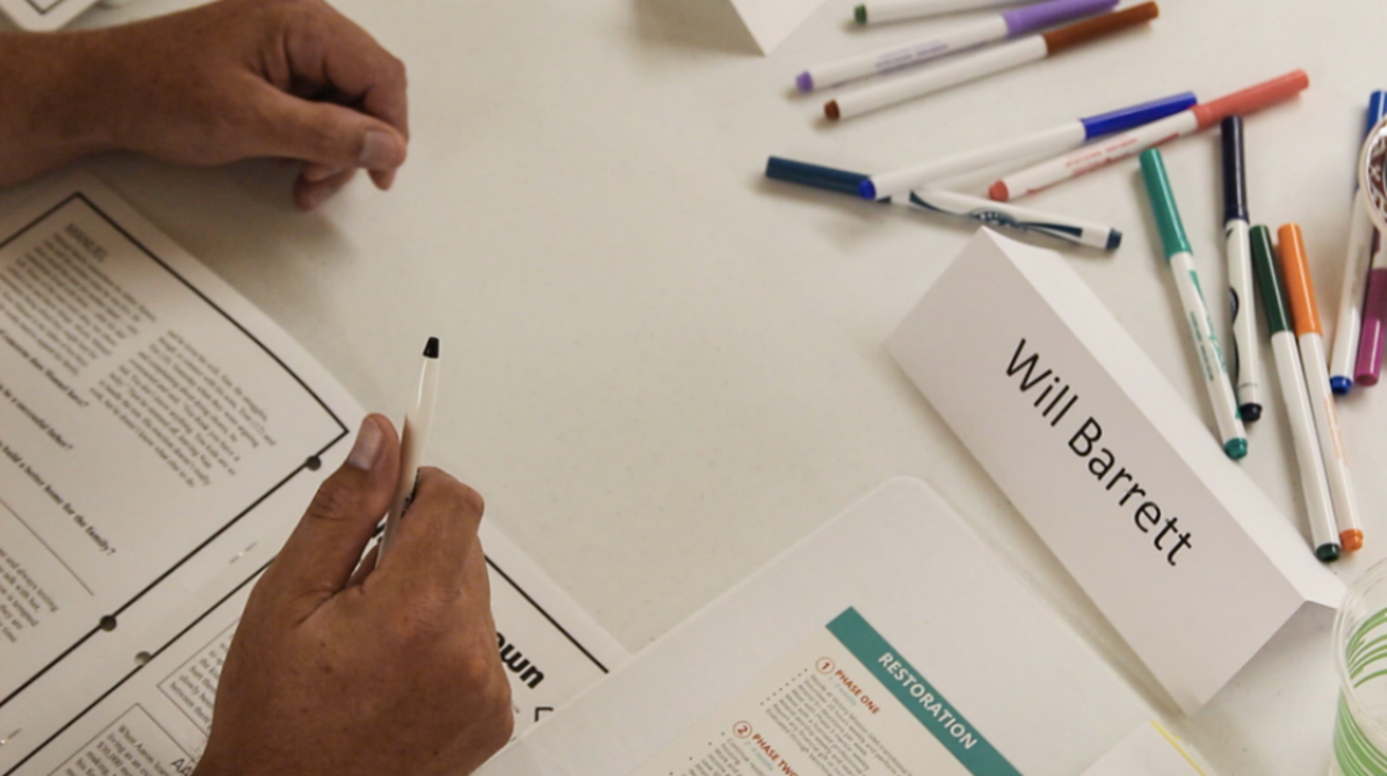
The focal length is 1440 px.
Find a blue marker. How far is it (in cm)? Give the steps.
Location: (948, 203)
Opposite edges: (765, 165), (1120, 240)
Apparent size = sqrt((1120 - 765)^2 + (240 - 165)^2) = 363 px
True size ≈ 14.0 cm
Depth = focal length * true size / apparent size = 1440 * 14.0 / 363 = 55.5 cm
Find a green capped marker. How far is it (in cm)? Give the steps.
Location: (1295, 398)
Opposite edges: (1257, 226), (1332, 558)
Apparent size = sqrt((1332 - 1257)^2 + (558 - 226)^2) = 340 px
True size ≈ 12.4 cm
Depth = focal length * true size / apparent size = 1440 * 12.4 / 340 = 52.5 cm
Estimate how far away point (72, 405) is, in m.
0.510
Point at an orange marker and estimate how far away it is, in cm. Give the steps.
Location: (1318, 381)
Opposite edges: (1287, 224), (1351, 550)
Apparent size = sqrt((1351 - 1287)^2 + (550 - 224)^2) = 332 px
True size ≈ 12.2 cm
Depth = focal length * true size / apparent size = 1440 * 12.2 / 332 = 52.9 cm
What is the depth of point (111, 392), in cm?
51.2
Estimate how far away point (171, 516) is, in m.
0.498
